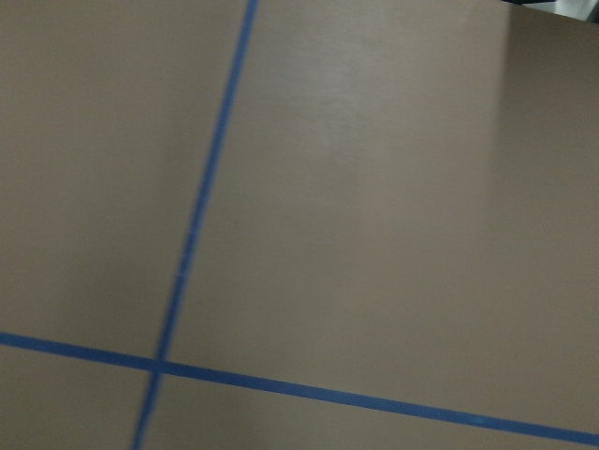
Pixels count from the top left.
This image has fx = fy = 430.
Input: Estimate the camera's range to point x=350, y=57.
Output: About 41.5 cm from the camera.
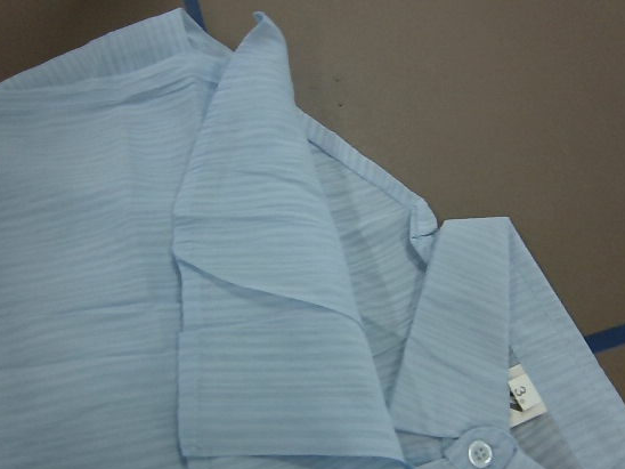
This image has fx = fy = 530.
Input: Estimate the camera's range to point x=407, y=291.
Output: About 28.5 cm from the camera.
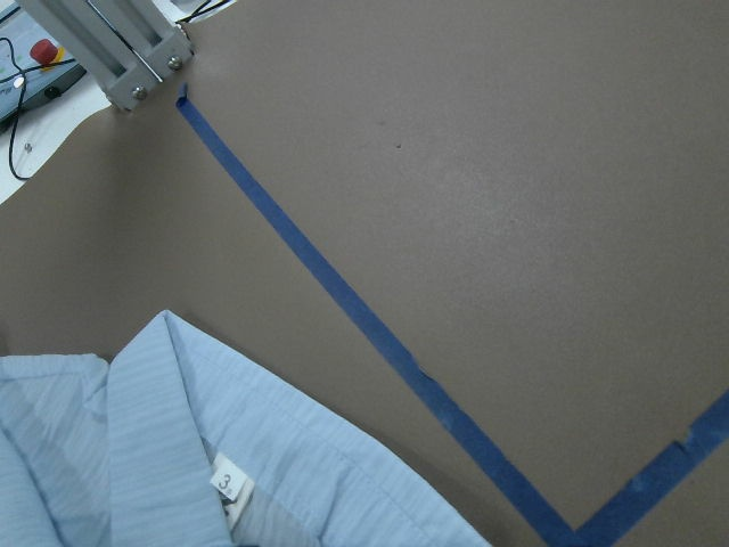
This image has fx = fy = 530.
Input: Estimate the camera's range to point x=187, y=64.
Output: About 38.0 cm from the camera.
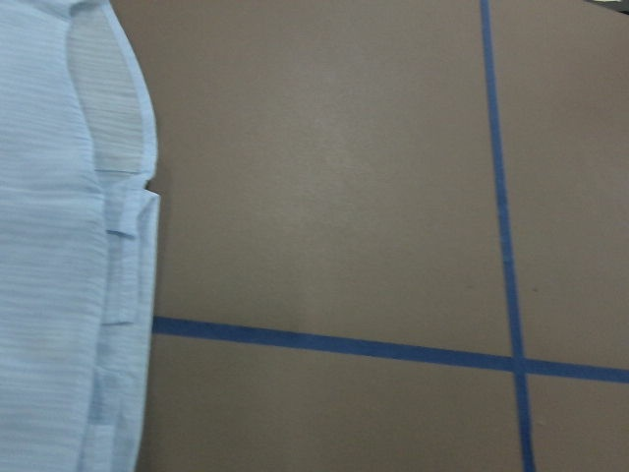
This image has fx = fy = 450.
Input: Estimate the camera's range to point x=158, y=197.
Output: About 30.1 cm from the camera.
